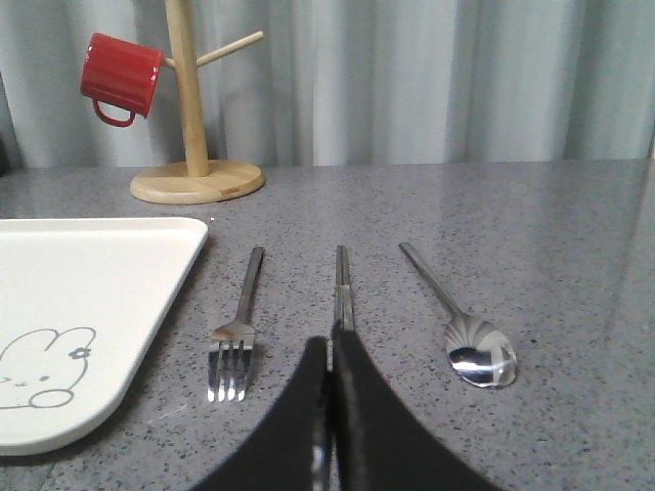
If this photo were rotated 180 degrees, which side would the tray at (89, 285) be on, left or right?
right
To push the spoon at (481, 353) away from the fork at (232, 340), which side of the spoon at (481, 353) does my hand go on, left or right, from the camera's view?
left
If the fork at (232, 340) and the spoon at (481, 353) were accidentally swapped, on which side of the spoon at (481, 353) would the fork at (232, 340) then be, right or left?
right
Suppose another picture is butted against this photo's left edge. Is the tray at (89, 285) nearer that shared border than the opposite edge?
yes
